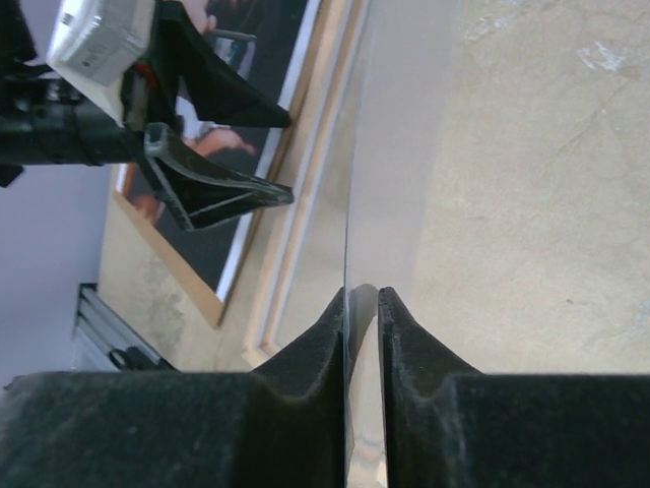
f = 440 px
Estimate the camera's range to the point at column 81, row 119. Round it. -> 12 in, roughly.
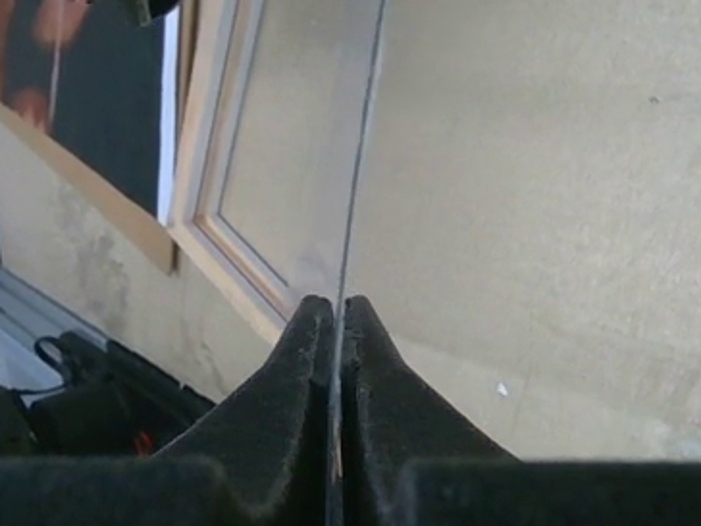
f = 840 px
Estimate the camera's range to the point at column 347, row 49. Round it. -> 15 in, roughly.
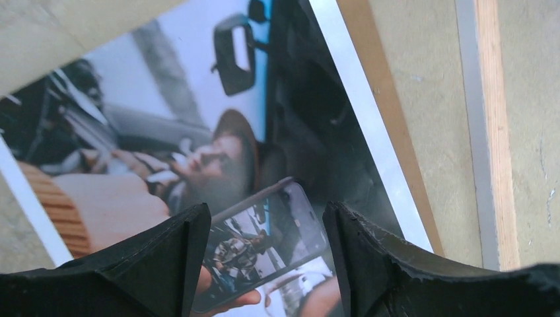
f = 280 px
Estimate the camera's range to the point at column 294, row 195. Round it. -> 9 in, roughly.
